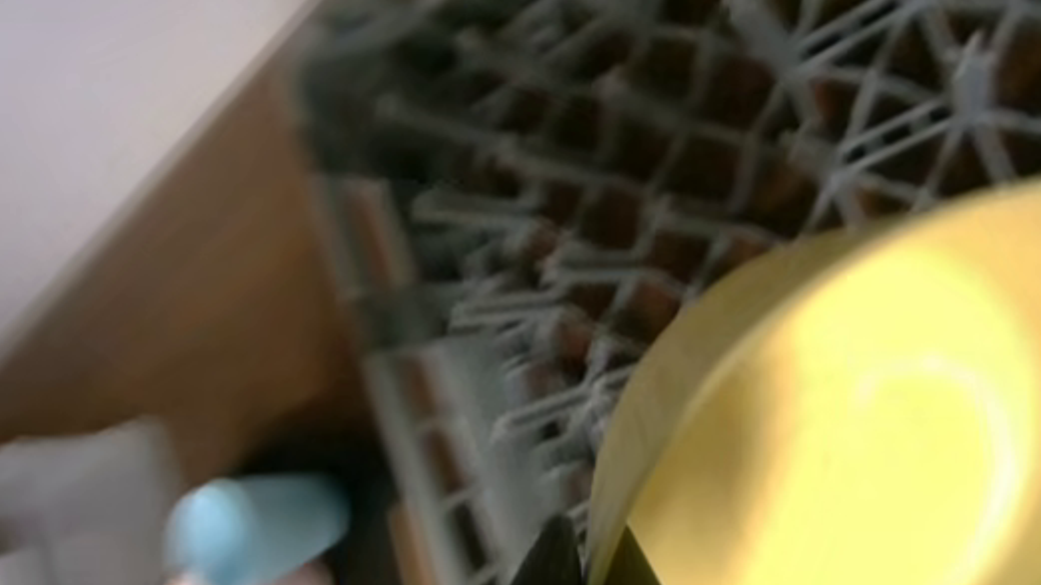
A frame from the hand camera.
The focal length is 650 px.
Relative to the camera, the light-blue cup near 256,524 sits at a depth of 42 cm.
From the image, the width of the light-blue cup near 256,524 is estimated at 7 cm.
